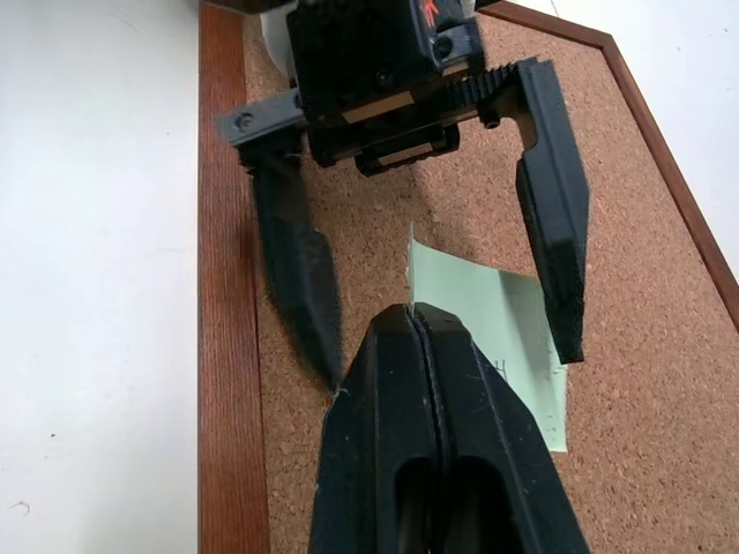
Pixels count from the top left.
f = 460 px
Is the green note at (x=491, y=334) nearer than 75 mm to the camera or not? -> no
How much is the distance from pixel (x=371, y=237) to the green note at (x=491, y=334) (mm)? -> 65 mm
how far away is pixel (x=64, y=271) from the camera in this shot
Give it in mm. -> 145 mm
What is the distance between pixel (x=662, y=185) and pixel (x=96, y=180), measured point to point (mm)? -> 307 mm
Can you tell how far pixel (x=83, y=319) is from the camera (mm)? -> 141 mm
